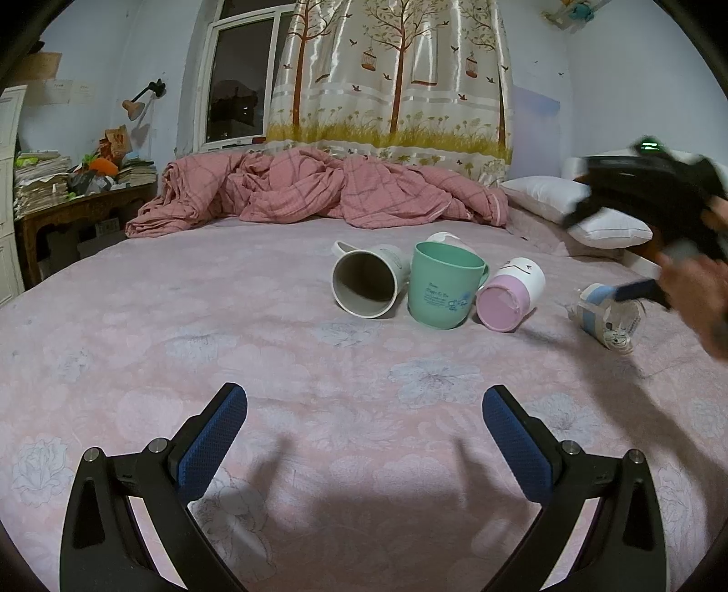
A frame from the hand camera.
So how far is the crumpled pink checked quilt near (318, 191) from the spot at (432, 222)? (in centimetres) 43.4 cm
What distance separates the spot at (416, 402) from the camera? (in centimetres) 19.9 cm
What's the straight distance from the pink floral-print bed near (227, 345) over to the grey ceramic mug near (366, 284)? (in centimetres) 20.7 cm
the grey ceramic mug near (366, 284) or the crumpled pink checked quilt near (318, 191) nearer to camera The grey ceramic mug
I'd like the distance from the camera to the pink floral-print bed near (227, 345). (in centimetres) 24.7 cm
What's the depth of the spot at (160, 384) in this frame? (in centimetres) 18.3 cm
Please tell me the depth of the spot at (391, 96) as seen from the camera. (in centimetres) 104.8 cm
